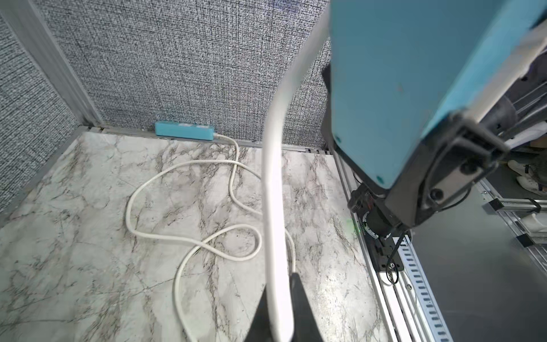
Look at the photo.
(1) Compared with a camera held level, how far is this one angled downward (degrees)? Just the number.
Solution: 49
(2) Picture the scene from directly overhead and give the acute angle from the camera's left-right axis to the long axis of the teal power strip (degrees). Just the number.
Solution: 5
